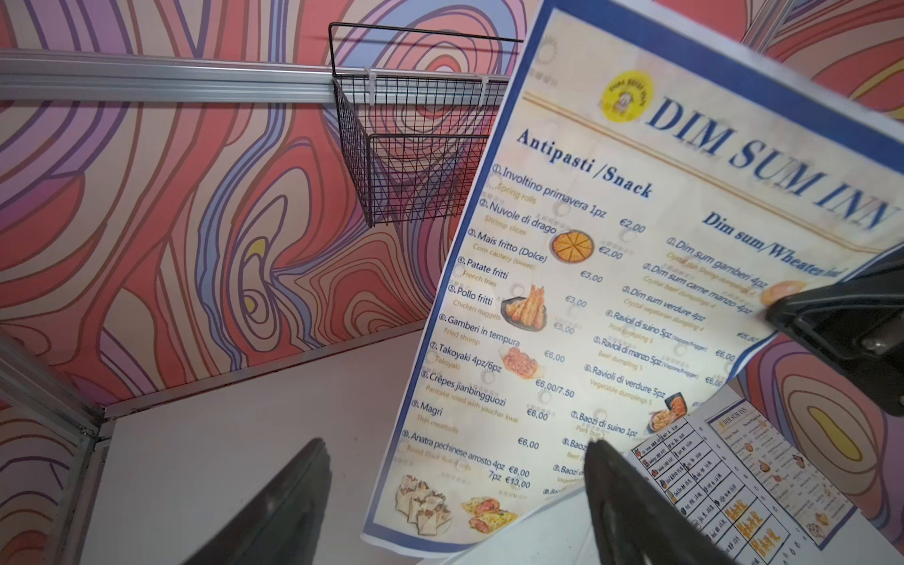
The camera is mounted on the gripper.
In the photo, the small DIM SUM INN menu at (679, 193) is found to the right of the gripper.
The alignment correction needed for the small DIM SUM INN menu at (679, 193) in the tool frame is 4.1 inches to the right and 2.2 inches up.
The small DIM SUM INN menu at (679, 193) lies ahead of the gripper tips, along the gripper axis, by 3.3 inches.
